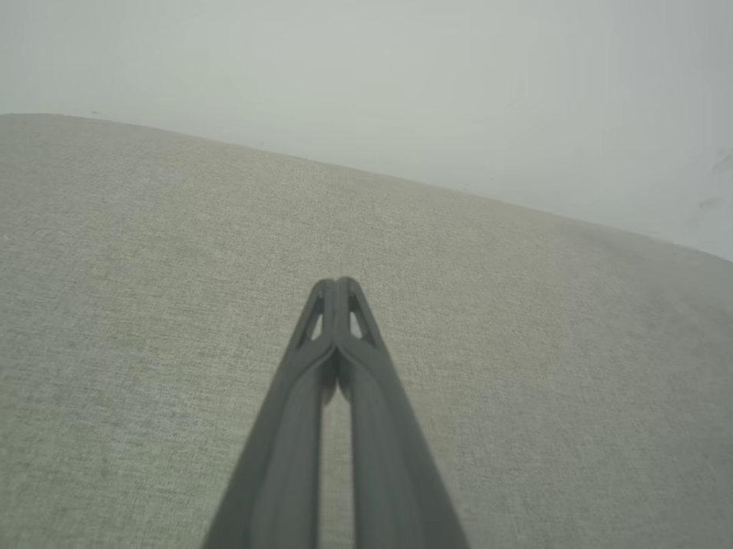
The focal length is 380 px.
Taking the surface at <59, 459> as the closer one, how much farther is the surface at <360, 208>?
About 21.8cm
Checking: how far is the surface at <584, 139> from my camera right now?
About 64.3cm
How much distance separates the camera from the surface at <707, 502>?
About 22.1cm
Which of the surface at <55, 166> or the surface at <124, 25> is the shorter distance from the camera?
The surface at <55, 166>
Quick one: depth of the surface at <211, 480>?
About 16.5cm
